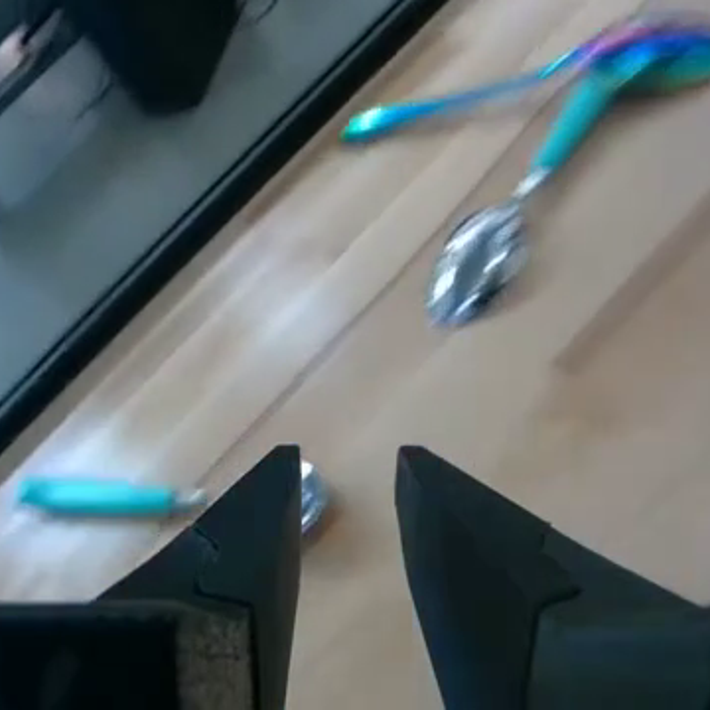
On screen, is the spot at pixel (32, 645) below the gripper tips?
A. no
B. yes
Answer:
B.
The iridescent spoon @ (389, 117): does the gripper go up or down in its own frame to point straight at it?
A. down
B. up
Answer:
B.
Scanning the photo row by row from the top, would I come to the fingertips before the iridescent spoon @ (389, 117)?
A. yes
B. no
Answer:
B.
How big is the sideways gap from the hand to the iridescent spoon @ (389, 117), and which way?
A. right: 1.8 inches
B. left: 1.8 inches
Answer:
A.
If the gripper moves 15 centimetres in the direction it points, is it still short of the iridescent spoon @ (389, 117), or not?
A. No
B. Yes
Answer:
B.
